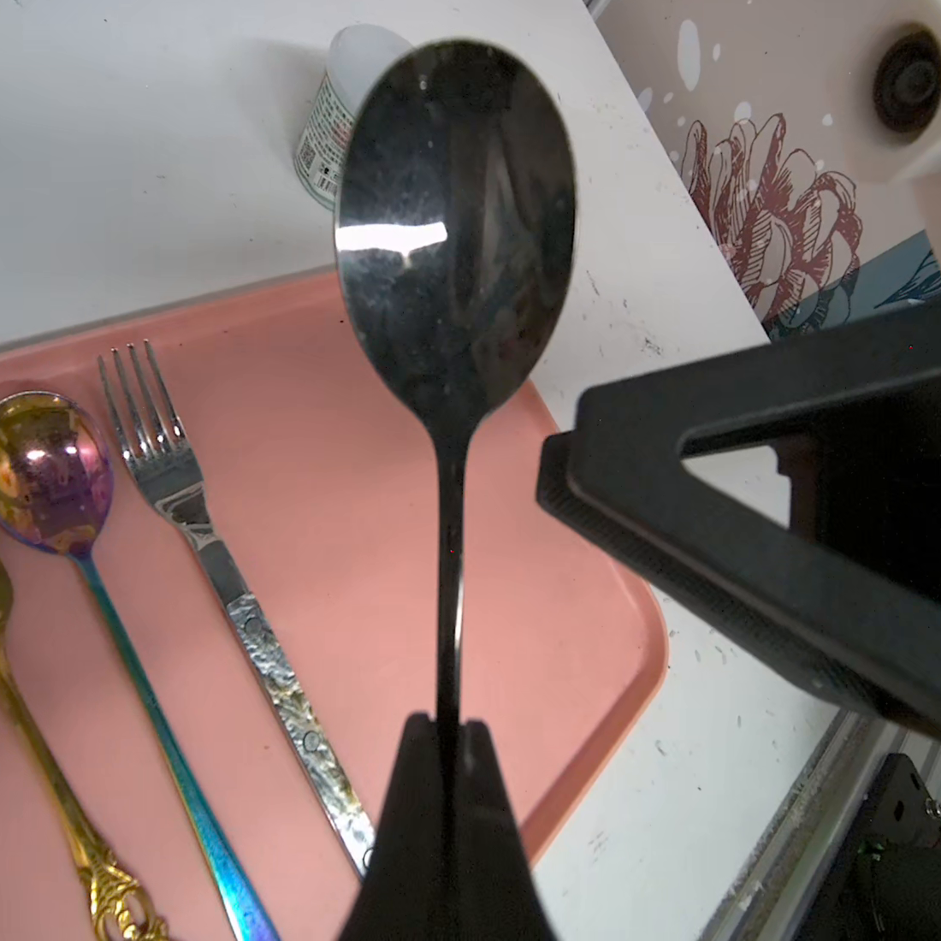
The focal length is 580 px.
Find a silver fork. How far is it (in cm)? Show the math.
Location: (156, 451)
Endpoints: (113, 350), (332, 826)
Size in pixels = √((332 − 113)² + (826 − 350)²) = 524 px
True size ≈ 19.9 cm
Depth = focal length × true size / size in pixels = 580 × 19.9 / 524 = 22.0 cm
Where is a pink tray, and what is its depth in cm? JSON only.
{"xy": [327, 507], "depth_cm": 26.7}
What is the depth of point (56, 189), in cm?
25.9
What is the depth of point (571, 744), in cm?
28.7
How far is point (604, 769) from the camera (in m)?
0.294
